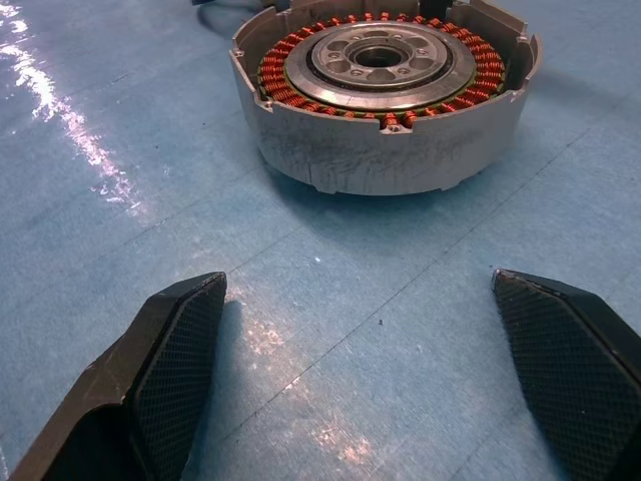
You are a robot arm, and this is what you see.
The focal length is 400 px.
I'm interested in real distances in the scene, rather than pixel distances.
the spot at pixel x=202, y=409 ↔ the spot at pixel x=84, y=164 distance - 111 millimetres.
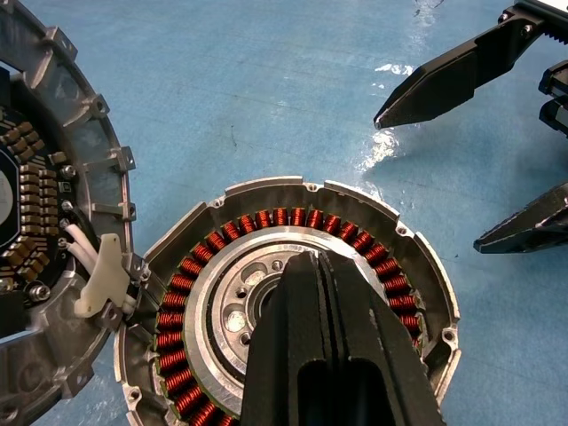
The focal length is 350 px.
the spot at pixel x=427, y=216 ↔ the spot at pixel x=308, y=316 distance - 112 millimetres.
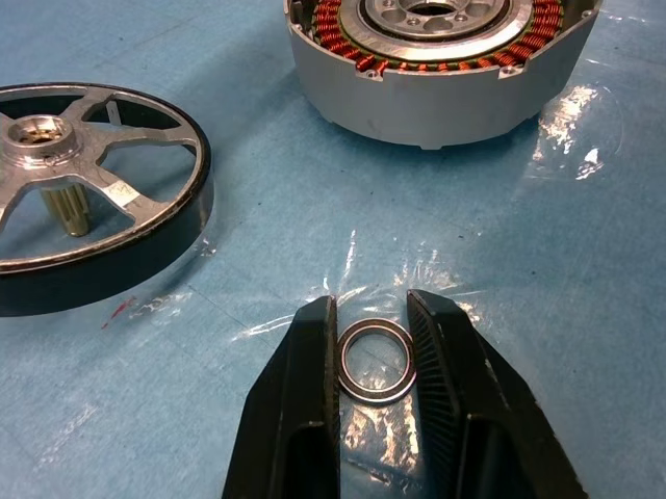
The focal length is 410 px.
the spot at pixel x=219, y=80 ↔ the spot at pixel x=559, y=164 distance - 132 millimetres.
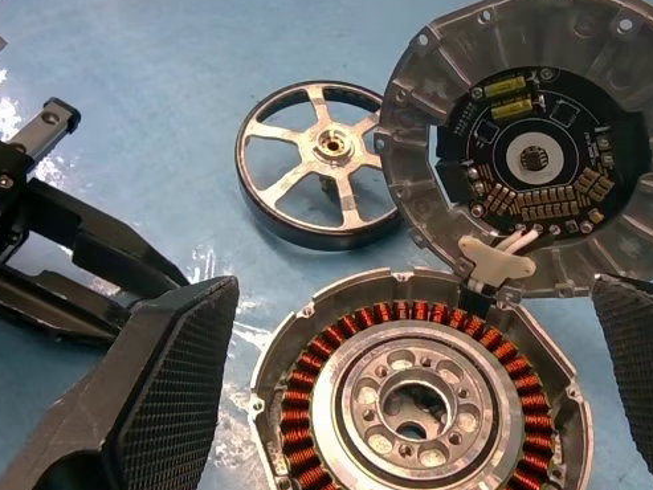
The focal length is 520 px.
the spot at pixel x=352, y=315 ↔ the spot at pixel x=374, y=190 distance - 93 millimetres.
